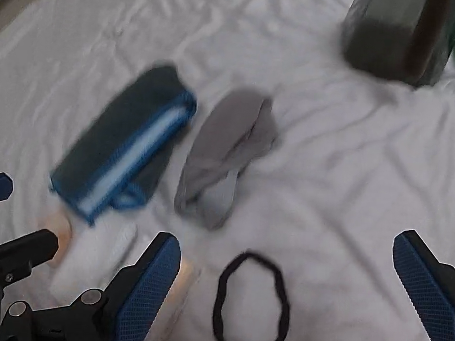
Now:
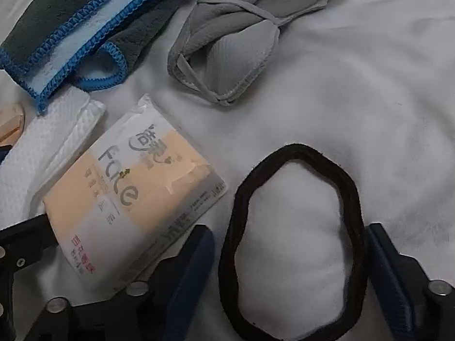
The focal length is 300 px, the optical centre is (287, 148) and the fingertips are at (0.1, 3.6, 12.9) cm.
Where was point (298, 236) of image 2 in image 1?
[254, 300]
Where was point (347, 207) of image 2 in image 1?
[278, 284]
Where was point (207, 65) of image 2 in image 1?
[197, 205]
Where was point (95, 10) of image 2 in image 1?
[118, 160]
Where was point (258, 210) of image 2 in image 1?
[232, 286]
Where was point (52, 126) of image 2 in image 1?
[101, 239]
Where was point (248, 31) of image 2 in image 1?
[219, 184]
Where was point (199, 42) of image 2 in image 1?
[192, 193]
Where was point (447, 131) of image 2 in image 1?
[340, 236]
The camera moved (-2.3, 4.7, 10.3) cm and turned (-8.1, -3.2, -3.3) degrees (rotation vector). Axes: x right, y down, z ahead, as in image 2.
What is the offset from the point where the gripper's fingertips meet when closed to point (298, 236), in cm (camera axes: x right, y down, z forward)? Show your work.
Same point in image 1: (254, 300)
Lens distortion: too large to triangulate
Depth ≈ 10.9 cm
Right of the camera = (x − centre x) × depth / focal length = (298 − 287) × 10.9 / 300 = 0.4 cm
Down from the camera = (y − centre y) × depth / focal length = (236 − 148) × 10.9 / 300 = 3.2 cm
From the fingertips = (right, down, depth) − fingertips = (0.4, 3.2, 10.9) − (0.1, 3.6, 12.9) = (0.3, -0.4, -2.0) cm
If I closed now, would that point be between the fingertips? yes
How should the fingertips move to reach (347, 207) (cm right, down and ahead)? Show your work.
Same point in image 1: (278, 284)
Lens distortion: too large to triangulate
Depth ≈ 11.2 cm
Right of the camera = (x − centre x) × depth / focal length = (347 − 287) × 11.2 / 300 = 2.2 cm
Down from the camera = (y − centre y) × depth / focal length = (207 − 148) × 11.2 / 300 = 2.2 cm
From the fingertips = (right, down, depth) − fingertips = (2.2, 2.2, 11.2) − (0.1, 3.6, 12.9) = (2.1, -1.4, -1.7) cm
If I closed now, would that point be between the fingertips? maybe
